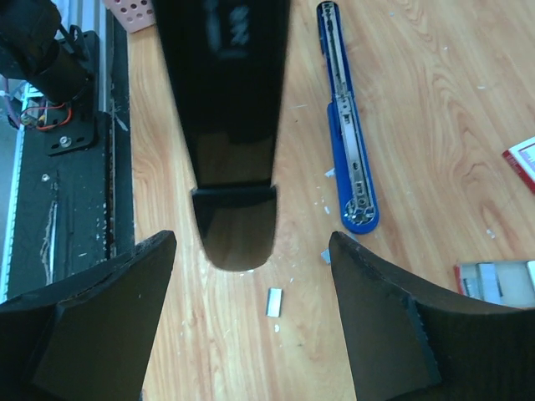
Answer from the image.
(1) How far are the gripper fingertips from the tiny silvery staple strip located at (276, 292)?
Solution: 0.181 m
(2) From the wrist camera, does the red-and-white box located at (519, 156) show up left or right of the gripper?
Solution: Right
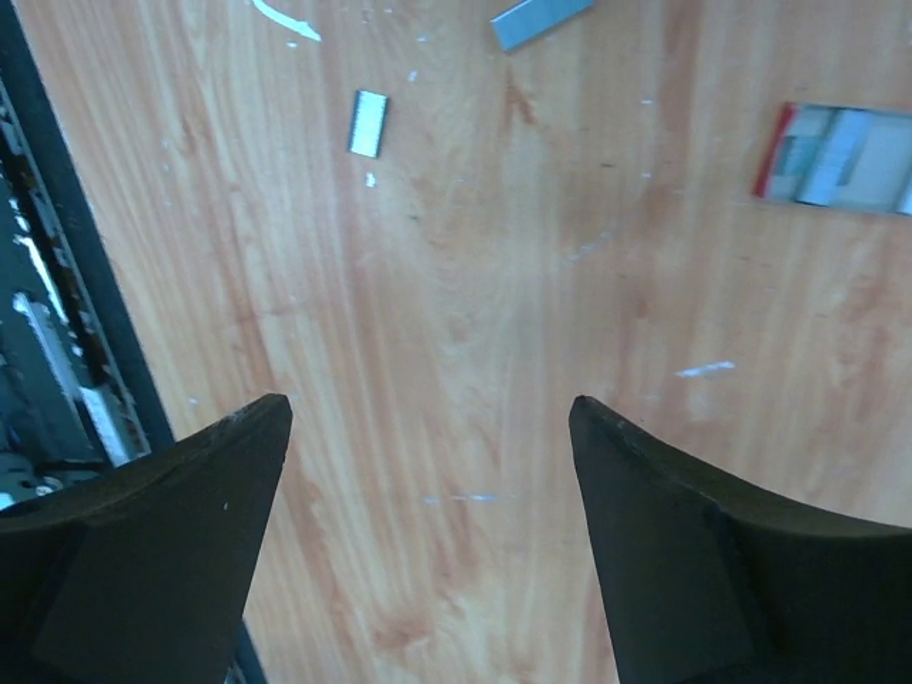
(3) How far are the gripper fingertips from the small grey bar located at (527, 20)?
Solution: 0.155 m
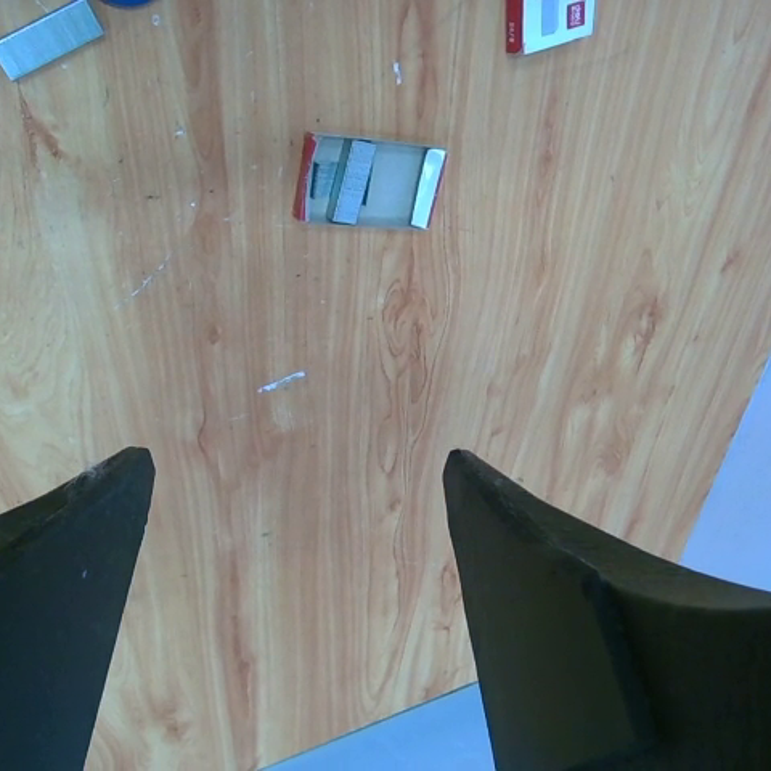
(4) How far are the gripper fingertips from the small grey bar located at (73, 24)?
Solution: 0.174 m
